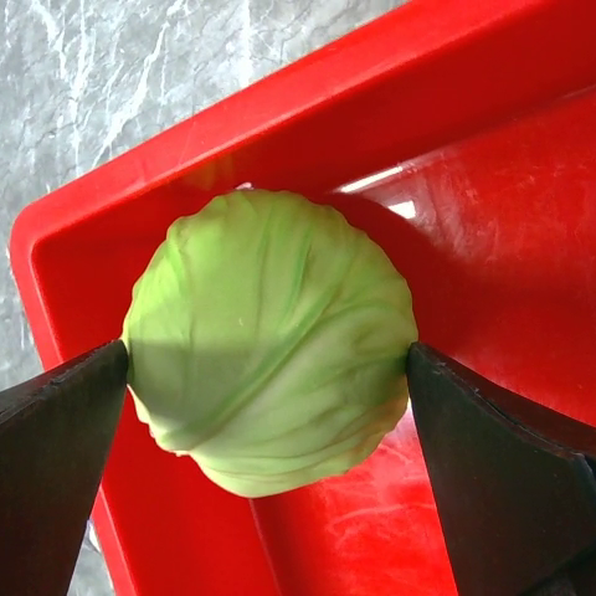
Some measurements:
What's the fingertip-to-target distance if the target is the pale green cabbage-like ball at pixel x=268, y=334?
18 mm.

